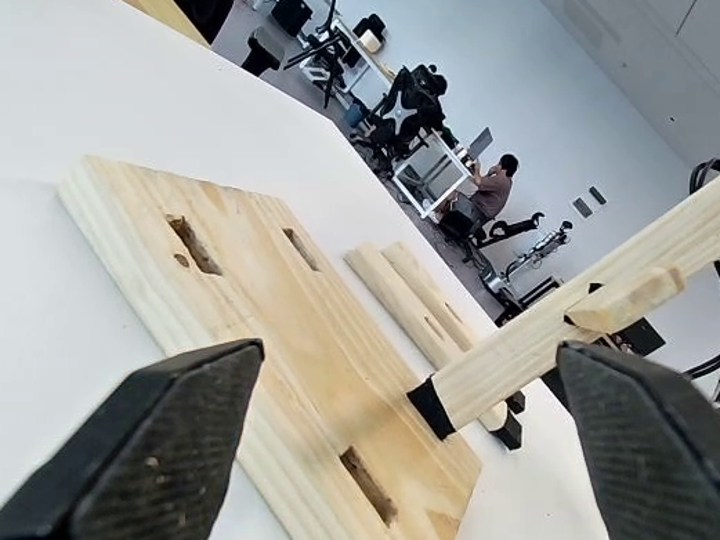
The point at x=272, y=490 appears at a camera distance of 167 millimetres.
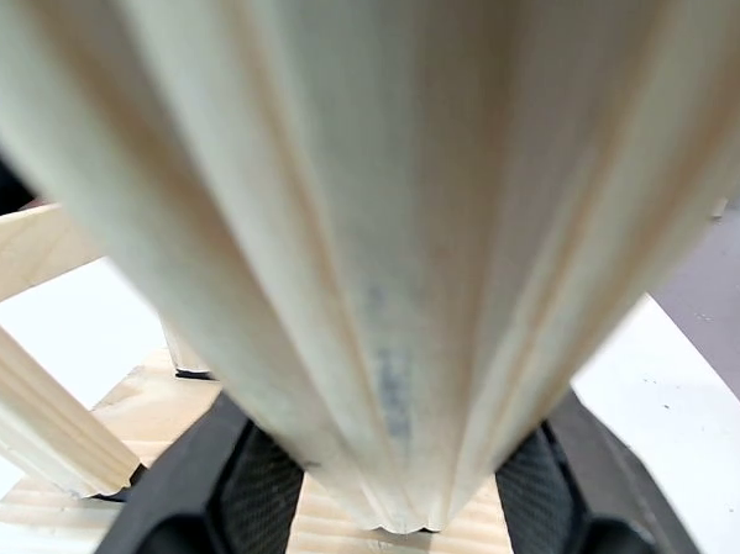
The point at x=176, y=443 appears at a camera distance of 61 millimetres.
